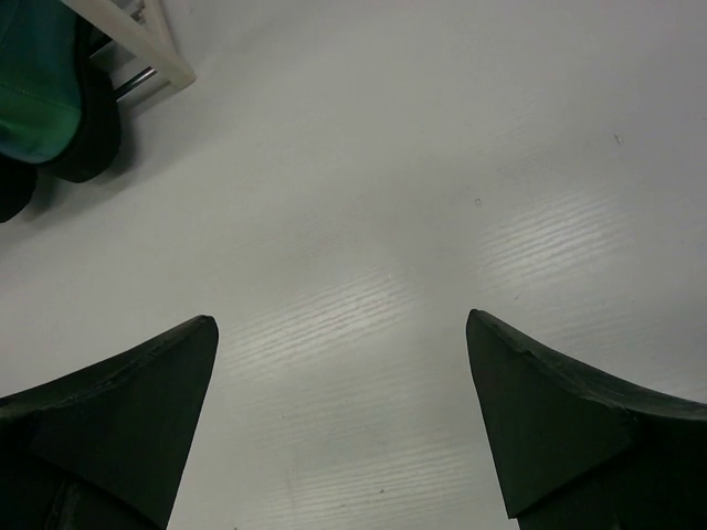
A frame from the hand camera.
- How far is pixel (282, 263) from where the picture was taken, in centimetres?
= 33.1
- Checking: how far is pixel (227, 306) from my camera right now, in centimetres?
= 34.2
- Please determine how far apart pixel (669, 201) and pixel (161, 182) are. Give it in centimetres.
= 37.6
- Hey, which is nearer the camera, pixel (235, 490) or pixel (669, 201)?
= pixel (669, 201)
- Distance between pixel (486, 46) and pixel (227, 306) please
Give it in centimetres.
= 26.9
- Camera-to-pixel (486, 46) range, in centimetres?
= 30.1
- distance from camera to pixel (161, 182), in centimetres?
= 37.8
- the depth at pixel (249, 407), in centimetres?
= 32.5
